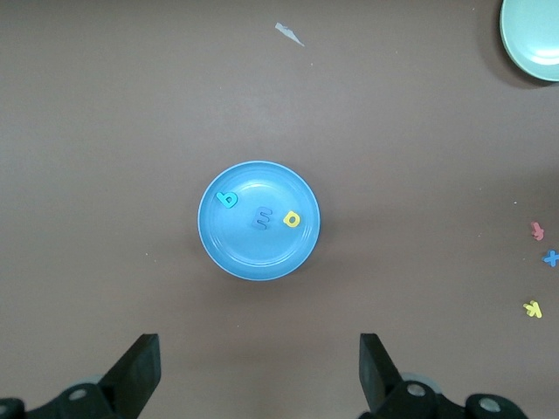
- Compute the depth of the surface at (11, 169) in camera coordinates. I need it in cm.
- 54.9 centimetres
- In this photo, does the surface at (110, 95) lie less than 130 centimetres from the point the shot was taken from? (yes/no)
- yes
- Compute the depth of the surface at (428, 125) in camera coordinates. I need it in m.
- 0.560 metres
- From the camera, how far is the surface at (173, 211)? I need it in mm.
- 567 millimetres
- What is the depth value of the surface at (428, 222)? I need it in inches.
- 23.0 inches
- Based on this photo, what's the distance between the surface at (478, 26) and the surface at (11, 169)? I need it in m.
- 0.792 metres
